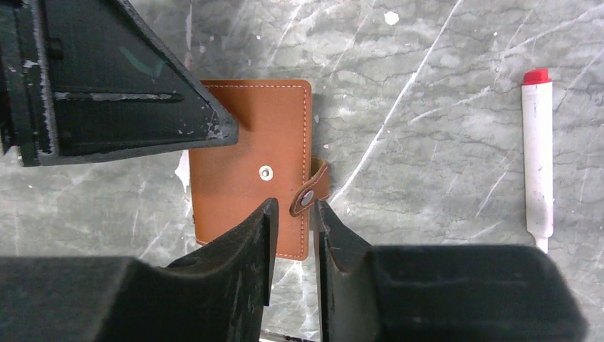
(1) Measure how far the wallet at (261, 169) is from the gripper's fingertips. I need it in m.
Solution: 0.042 metres
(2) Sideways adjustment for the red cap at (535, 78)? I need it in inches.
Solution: right by 4.9 inches
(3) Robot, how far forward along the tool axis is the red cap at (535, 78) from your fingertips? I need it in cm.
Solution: 5.7 centimetres
